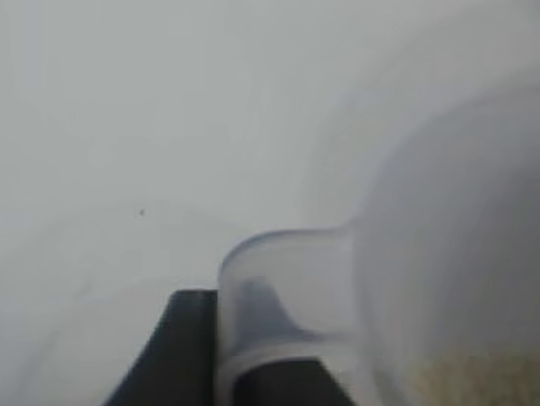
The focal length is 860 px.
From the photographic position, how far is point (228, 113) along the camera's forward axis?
24.2cm

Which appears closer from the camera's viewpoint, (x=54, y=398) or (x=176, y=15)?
(x=54, y=398)

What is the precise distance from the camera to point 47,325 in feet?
0.641

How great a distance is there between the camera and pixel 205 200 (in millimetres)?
220

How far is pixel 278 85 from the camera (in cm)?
25.1

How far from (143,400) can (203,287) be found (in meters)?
0.113

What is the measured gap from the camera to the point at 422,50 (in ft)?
0.861

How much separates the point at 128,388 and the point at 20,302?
0.379 ft

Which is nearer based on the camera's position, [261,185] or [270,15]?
[261,185]

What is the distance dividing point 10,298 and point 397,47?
13.7 centimetres

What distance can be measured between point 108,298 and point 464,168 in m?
0.098

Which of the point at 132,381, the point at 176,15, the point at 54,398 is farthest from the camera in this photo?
the point at 176,15

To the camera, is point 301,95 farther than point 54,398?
Yes

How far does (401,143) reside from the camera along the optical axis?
0.234 m

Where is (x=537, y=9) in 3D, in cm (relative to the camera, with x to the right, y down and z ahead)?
(8.6, -6.2, 27.7)

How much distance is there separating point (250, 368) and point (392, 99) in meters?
0.162

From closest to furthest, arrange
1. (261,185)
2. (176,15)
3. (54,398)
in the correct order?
(54,398), (261,185), (176,15)

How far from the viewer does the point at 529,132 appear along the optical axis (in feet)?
0.780

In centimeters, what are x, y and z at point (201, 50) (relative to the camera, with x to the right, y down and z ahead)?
(-2.1, -4.7, 26.1)

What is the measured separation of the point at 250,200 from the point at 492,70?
0.088m

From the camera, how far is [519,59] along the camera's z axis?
25.9cm

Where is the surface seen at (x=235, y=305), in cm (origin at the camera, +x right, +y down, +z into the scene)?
(-0.5, 1.3, 11.3)

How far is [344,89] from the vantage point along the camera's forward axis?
0.250 meters
